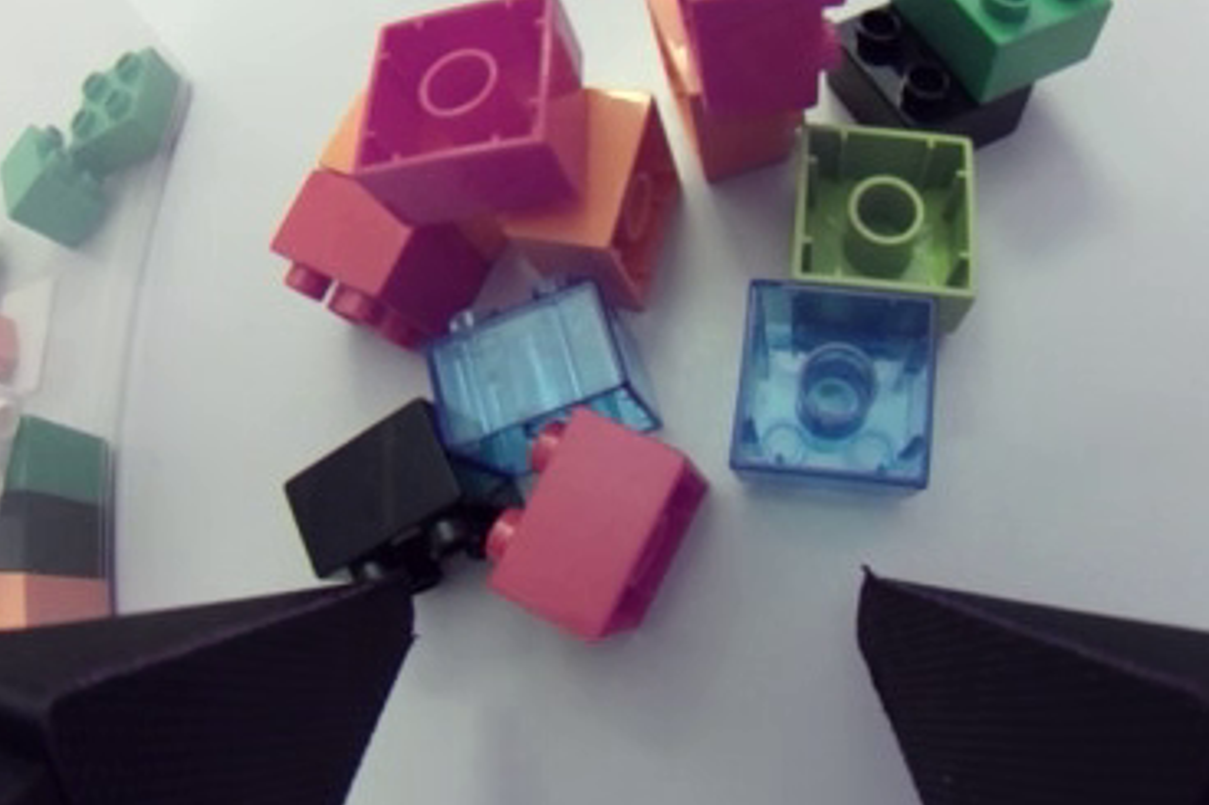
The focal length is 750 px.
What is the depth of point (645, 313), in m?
0.147
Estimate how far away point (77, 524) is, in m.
0.150
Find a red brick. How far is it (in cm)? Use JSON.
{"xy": [602, 527], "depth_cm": 10.7}
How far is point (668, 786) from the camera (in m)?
0.125
